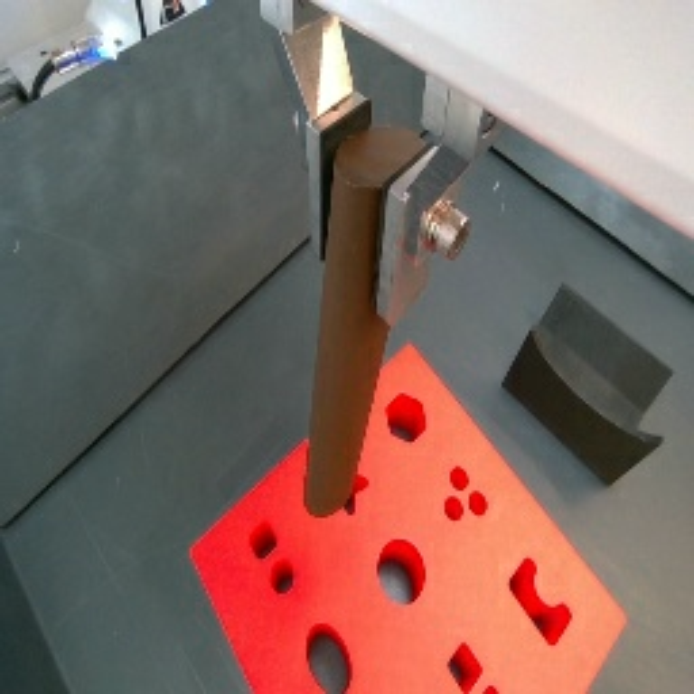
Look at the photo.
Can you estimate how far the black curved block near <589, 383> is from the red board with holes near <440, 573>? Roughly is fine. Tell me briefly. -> ~240 mm
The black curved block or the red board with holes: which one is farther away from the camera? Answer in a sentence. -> I think the black curved block.
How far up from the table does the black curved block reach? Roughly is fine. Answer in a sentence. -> It stands 65 mm high.
